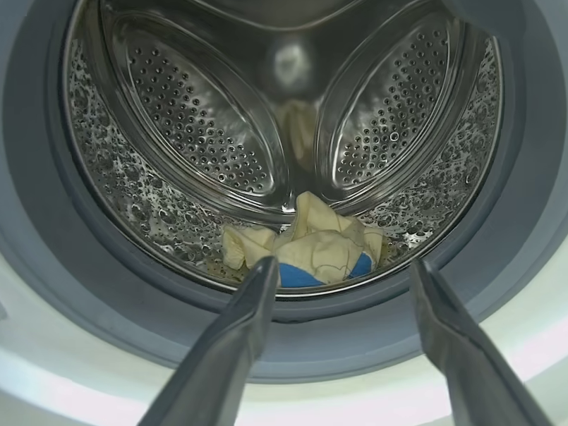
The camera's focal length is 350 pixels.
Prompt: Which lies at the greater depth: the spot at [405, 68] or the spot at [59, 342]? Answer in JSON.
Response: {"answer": "spot at [405, 68]"}

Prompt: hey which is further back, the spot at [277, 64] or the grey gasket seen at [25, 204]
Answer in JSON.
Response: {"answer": "spot at [277, 64]"}

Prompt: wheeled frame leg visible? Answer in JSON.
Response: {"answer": false}

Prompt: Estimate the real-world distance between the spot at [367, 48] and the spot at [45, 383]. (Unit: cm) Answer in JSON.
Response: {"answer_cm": 48.1}

